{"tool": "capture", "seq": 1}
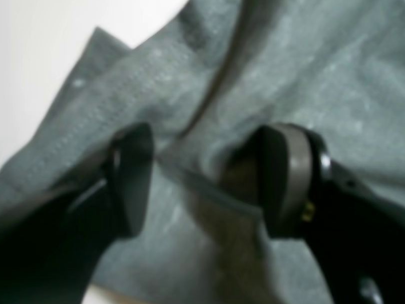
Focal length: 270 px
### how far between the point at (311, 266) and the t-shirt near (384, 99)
roughly 3.2 inches

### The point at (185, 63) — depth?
roughly 4.4 inches

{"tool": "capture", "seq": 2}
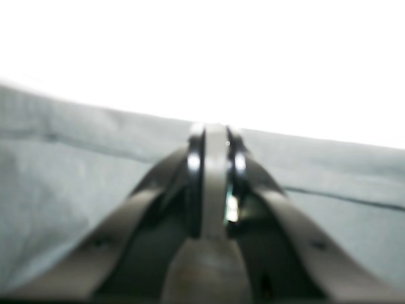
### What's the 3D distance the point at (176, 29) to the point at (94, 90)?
roughly 2.8 inches

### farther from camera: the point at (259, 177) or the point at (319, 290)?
the point at (259, 177)

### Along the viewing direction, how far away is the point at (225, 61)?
roughly 7.1 inches

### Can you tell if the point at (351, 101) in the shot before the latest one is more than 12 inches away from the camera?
no

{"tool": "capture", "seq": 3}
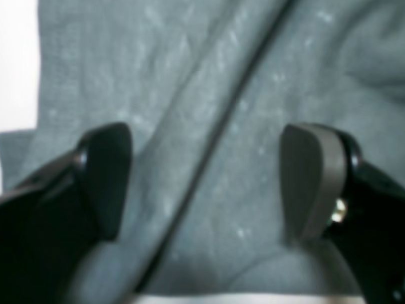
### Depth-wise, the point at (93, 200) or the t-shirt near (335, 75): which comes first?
the point at (93, 200)

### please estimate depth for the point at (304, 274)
roughly 4.6 inches

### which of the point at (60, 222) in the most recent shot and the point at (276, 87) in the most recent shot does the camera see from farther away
the point at (276, 87) in the most recent shot

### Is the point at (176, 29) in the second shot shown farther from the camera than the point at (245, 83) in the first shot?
yes

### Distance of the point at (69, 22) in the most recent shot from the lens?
roughly 5.1 inches

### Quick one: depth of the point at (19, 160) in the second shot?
roughly 7.7 inches

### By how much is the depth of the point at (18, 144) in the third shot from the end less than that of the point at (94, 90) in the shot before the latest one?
3.2 inches

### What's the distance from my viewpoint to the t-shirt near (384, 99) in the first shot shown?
roughly 4.8 inches

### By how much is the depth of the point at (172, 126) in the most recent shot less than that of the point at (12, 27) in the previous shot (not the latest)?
3.4 inches

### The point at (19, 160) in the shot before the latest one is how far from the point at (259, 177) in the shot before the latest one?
roughly 7.2 inches

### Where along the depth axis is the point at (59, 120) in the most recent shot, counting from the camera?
roughly 5.0 inches

